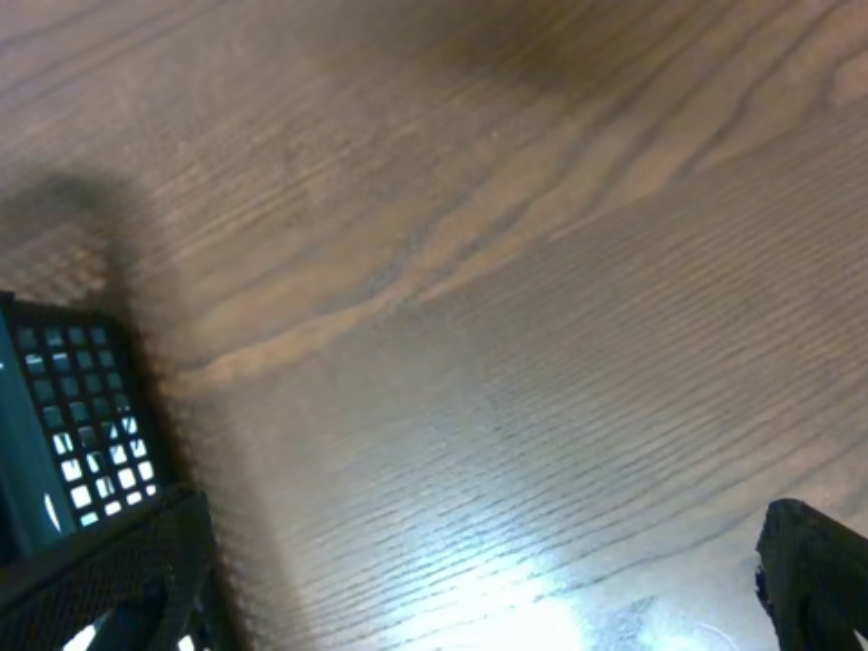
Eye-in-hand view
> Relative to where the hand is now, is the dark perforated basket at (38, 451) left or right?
Left
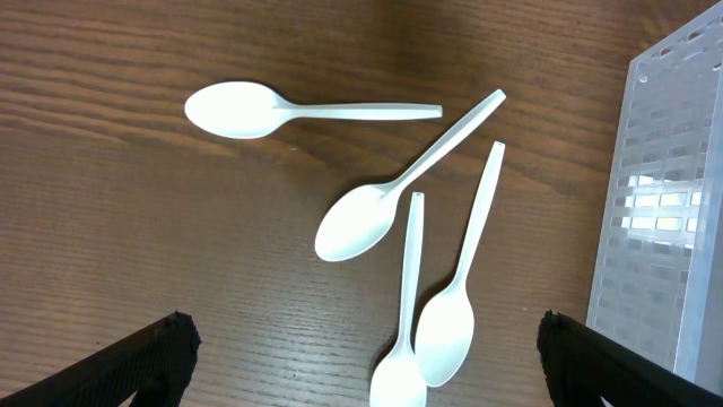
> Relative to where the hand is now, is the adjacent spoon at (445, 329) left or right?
Right
